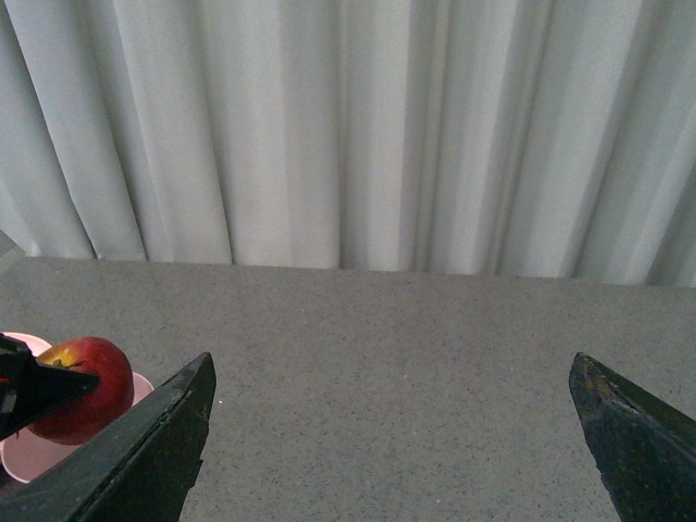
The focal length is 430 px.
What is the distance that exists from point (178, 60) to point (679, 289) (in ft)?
2.56

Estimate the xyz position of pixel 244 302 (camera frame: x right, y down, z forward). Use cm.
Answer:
(-14.7, 5.2, 61.1)

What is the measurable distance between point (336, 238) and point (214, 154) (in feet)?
0.72

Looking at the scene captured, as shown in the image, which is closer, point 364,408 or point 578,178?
point 364,408

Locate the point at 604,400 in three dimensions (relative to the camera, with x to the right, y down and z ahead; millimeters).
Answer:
(52, 27, 87)

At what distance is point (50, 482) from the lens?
2.47 inches

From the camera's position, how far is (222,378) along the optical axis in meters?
0.49

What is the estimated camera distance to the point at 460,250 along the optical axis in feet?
2.28

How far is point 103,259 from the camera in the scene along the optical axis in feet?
2.34

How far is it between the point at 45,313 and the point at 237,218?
294mm

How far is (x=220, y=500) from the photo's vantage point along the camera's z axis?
367mm

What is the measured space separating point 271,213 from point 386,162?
0.618ft

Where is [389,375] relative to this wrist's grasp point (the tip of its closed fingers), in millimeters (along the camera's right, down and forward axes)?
(39, 102, 393)

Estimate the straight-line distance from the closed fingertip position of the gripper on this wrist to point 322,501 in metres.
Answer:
0.32

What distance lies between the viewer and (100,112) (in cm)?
58.6

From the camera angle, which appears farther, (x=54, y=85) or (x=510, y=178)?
(x=510, y=178)

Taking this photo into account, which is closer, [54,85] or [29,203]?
[54,85]

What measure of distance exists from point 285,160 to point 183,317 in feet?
0.84

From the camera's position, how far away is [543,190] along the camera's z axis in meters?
0.64

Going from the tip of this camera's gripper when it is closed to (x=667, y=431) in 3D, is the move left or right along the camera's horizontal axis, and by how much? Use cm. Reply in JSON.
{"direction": "right", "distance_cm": 4.6}

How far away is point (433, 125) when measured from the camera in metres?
0.61

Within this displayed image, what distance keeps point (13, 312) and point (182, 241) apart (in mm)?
242

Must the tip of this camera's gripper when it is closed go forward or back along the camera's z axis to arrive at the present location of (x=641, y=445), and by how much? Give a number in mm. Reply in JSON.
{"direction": "back", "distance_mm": 22}

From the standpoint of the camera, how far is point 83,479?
2.48 inches

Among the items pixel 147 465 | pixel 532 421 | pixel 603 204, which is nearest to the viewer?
pixel 147 465

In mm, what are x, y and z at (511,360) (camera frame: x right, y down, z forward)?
(195, 113, 515)

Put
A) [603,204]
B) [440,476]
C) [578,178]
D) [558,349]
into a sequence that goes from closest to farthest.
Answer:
[440,476] → [558,349] → [578,178] → [603,204]
